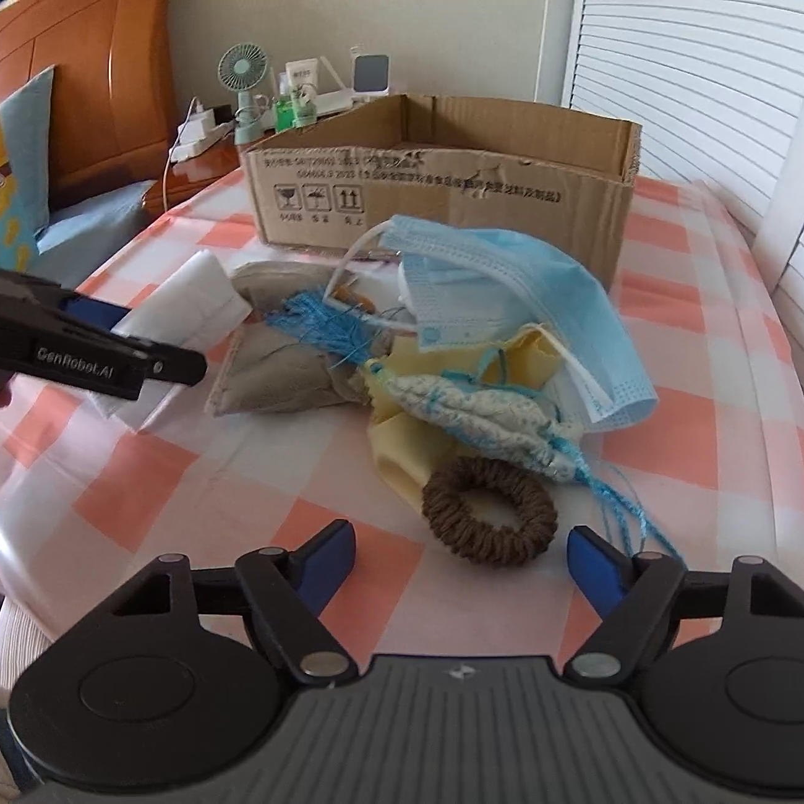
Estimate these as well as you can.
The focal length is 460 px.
In the real world, how wide is the brown scrunchie at pixel column 475, row 540? I need it in cm. Number only. Answer: 4.8
I'd like the distance from the camera to the yellow cloth at pixel column 410, row 448. I need it in cm. Number only. Answer: 17.7
